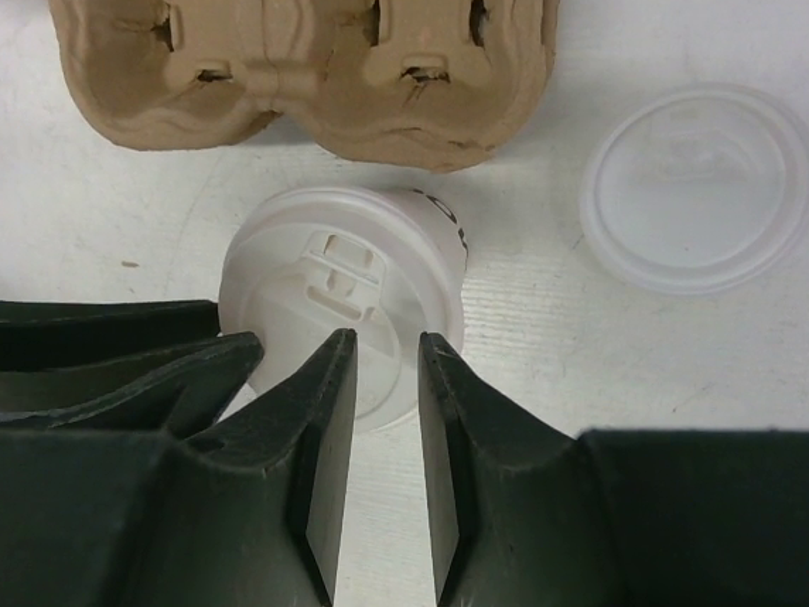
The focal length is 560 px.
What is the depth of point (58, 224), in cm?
34.9
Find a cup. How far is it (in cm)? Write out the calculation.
Pixel: (328, 276)
Edges: (219, 300), (463, 315)
Span in the image = √((463 − 219)² + (315 − 300)²) = 244 px
Physical span ≈ 8.4 cm
Depth = focal length × physical span ÷ span in the image = 560 × 8.4 ÷ 244 = 19.3 cm
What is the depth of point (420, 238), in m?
0.172
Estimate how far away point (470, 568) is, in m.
0.066
